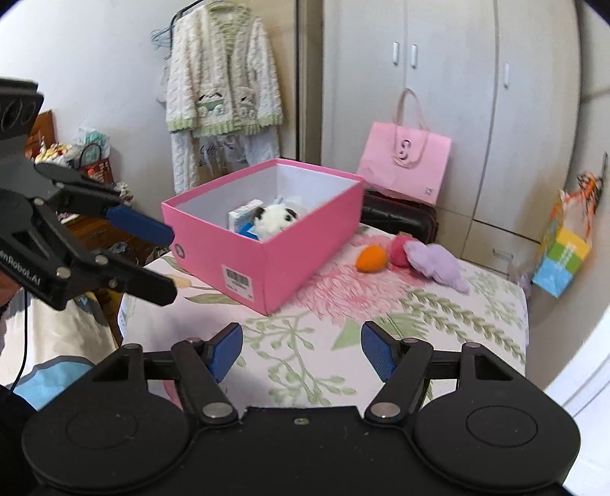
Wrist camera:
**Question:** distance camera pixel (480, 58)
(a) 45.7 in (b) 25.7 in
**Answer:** b

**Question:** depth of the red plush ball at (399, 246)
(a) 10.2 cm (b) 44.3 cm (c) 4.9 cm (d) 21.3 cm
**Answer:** b

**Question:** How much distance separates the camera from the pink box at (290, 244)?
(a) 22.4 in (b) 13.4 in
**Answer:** b

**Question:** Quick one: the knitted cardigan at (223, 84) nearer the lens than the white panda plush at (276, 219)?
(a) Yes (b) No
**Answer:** b

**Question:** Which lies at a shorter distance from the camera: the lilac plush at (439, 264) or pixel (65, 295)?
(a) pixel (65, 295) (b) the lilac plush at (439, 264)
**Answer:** a

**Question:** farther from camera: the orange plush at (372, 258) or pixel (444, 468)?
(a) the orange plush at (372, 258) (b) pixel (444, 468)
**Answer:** a

